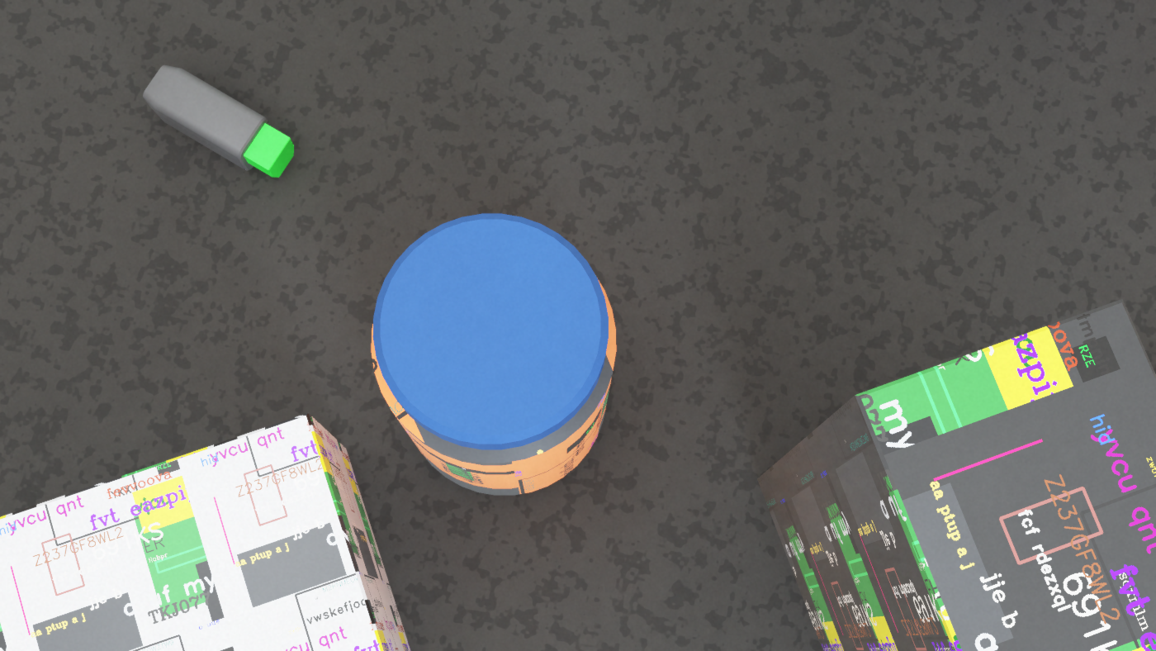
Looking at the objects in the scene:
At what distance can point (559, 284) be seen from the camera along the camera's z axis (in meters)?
0.393

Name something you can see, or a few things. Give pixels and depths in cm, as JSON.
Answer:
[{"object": "jar", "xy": [495, 352], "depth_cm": 38.9}]

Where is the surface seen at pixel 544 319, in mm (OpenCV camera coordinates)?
(-8, -2, 391)

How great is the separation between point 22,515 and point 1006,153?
32.8cm

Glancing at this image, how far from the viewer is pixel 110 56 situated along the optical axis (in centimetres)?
52.3

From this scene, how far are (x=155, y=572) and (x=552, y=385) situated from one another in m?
0.120

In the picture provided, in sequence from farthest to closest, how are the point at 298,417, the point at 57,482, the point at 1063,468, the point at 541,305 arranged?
the point at 57,482, the point at 298,417, the point at 541,305, the point at 1063,468

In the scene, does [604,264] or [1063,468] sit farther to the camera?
[604,264]

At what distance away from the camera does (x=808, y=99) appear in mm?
523

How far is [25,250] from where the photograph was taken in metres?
0.509

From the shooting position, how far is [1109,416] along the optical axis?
0.331 meters

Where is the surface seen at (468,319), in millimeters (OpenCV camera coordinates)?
(-27, -2, 390)

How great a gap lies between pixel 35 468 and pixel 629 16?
0.244 m

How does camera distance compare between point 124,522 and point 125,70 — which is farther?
point 125,70

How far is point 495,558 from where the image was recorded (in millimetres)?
491

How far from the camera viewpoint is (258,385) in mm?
501

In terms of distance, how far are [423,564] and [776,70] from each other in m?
0.202

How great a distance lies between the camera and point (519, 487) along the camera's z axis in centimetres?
46.8
